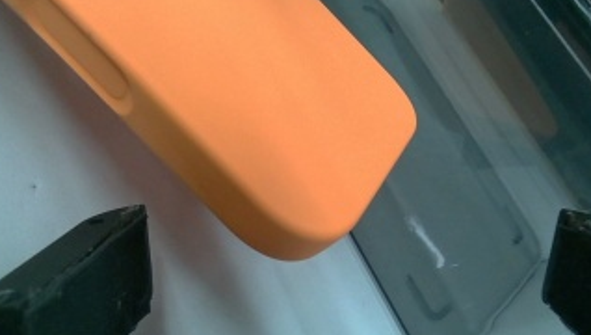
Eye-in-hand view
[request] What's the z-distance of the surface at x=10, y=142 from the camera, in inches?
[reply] Its depth is about 4.4 in.
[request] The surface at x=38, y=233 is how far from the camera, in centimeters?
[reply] I'd say 10.4 cm.
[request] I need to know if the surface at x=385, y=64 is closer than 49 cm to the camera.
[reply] Yes
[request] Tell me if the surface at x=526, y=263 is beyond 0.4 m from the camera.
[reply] No
